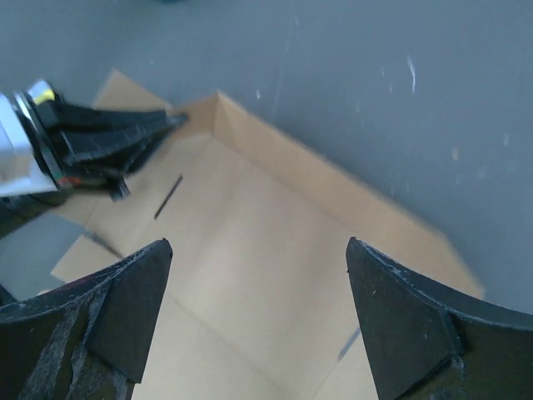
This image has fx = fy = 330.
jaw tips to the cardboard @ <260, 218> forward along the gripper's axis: 0.15 metres
